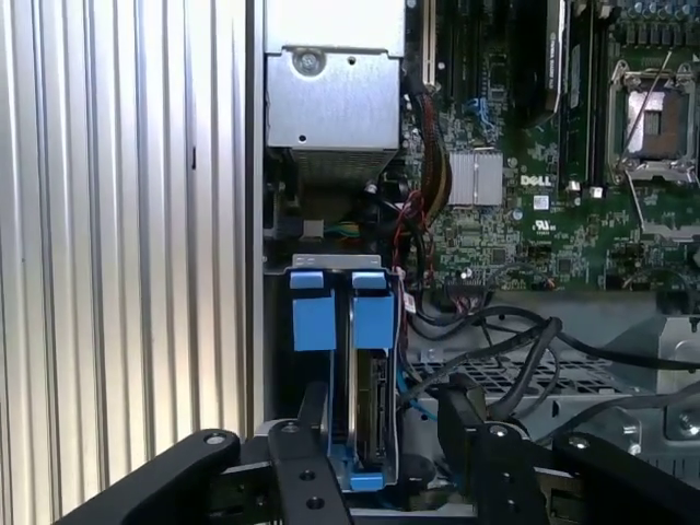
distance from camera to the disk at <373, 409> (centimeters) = 23
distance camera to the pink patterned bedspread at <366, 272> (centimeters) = not found
